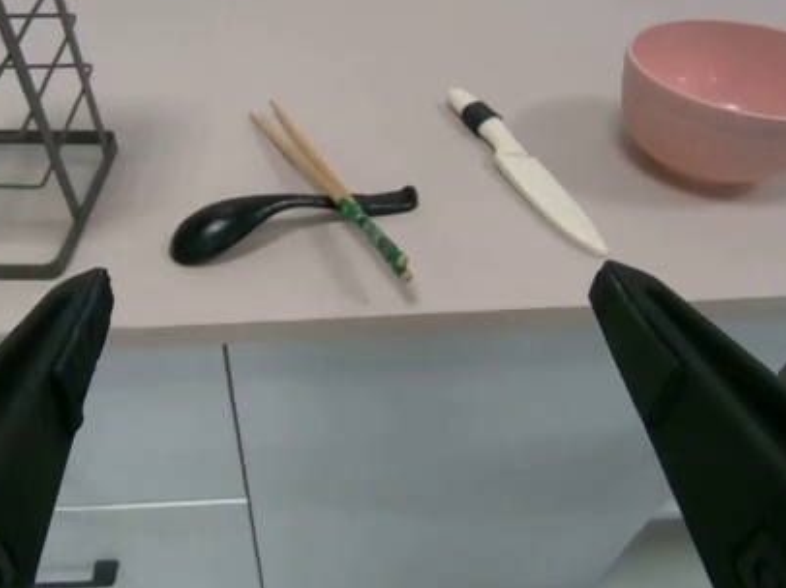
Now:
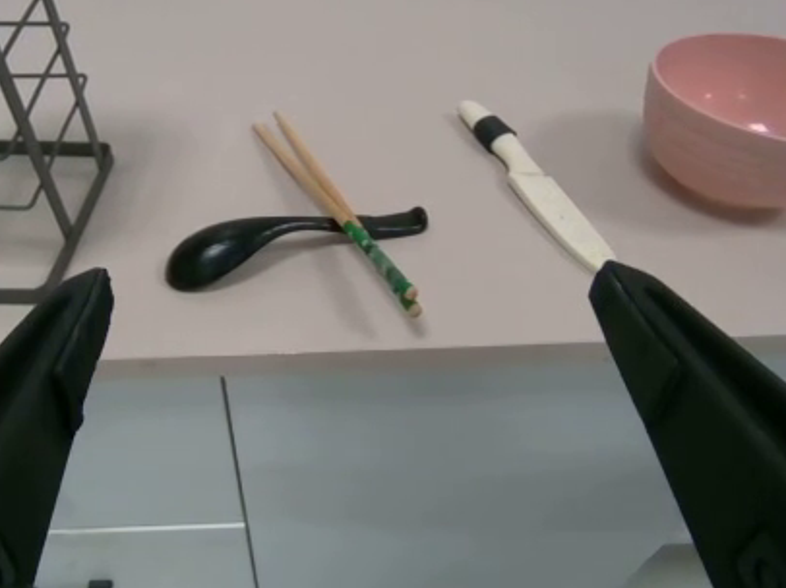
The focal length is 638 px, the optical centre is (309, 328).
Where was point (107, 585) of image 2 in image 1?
[113, 564]
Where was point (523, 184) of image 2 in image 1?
[509, 164]
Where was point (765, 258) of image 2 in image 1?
[738, 229]
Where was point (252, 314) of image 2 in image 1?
[253, 284]
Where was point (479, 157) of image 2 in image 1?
[466, 140]
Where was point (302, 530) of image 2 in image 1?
[303, 504]
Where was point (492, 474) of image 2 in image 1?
[485, 444]
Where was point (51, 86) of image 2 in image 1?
[59, 75]
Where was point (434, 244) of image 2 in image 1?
[425, 220]
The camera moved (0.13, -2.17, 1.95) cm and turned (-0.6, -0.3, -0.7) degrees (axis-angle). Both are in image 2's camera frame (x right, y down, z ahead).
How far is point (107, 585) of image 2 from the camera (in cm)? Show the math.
In image 1: (113, 564)
Lens distortion: small
With the camera's turn undone = (113, 564) rotated by (0.6, 0.3, 0.7) degrees = (115, 554)
Shift in y = 554 − 585 = -31 px
Pixels from centre = 554 − 328 = 226 px
Depth = (focal length × move down − pixels from centre × move ahead) ÷ shift = (638 × (-2.17) − 226 × 1.95) ÷ (-31) = (-1384.46 − 440.7) ÷ (-31) = -1825.16 ÷ (-31) = 58.9 cm
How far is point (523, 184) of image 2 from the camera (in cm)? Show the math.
In image 1: (509, 164)
Lens distortion: small
With the camera's turn undone = (509, 164) rotated by (0.6, 0.3, 0.7) degrees = (515, 159)
Shift in y = 159 − 184 = -25 px
Pixels from centre = 159 − 328 = -169 px
Depth = (focal length × move down − pixels from centre × move ahead) ÷ shift = (638 × (-2.17) − (-169) × 1.95) ÷ (-25) = (-1384.46 − (-329.55)) ÷ (-25) = -1054.91 ÷ (-25) = 42.2 cm
